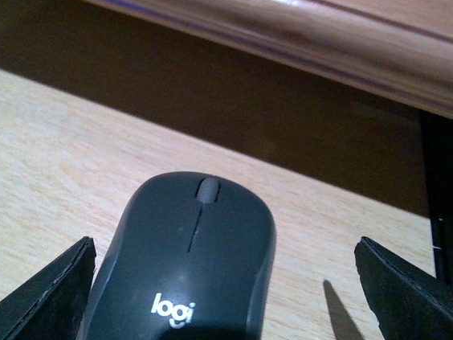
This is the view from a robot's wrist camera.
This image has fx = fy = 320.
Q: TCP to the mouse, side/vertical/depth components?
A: 0.013 m to the left / 0.004 m down / 0.013 m back.
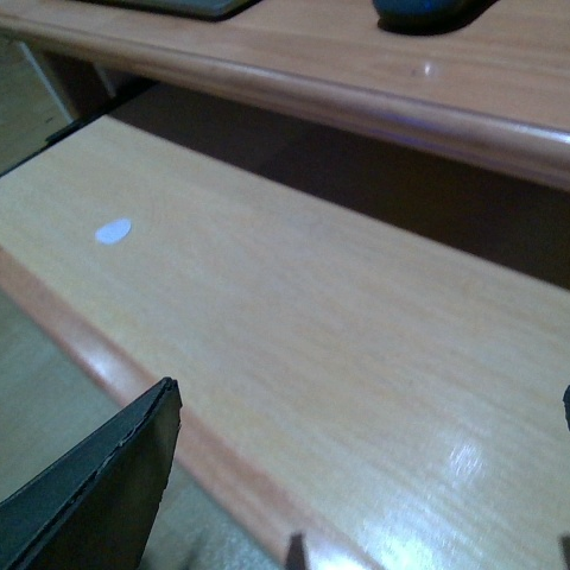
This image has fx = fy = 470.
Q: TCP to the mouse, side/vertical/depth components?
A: 0.038 m to the right / 0.069 m up / 0.227 m forward.
